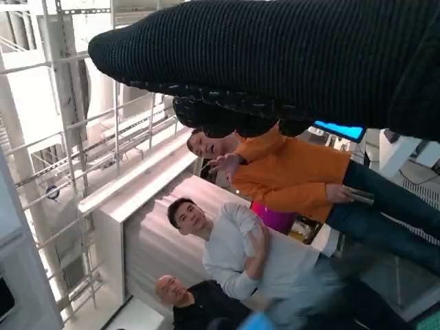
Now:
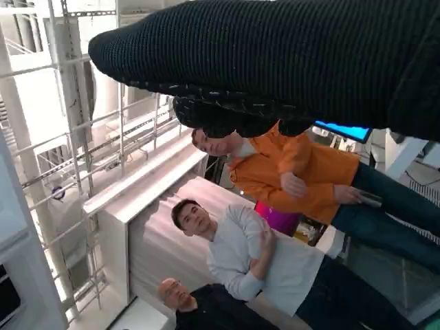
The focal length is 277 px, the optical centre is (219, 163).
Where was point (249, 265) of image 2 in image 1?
[244, 263]
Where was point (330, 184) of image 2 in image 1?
[322, 183]
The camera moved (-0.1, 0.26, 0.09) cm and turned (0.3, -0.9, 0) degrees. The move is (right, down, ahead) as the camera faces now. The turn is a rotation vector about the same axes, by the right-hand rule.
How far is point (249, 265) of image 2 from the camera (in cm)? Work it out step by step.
In image 1: (244, 263)
Lens distortion: small
With the camera's turn undone = (244, 263) rotated by (-0.3, 0.9, 0) degrees = (248, 265)
Disparity in x = 248 − 249 = -1 px, too small to triangulate
Depth by eye ≈ 131.5 cm
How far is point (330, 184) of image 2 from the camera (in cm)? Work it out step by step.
In image 1: (322, 183)
Lens distortion: small
With the camera's turn undone = (322, 183) rotated by (-0.3, 0.9, 0) degrees = (327, 185)
Disparity in x = 327 − 330 = -3 px, too small to triangulate
Depth by eye ≈ 112.8 cm
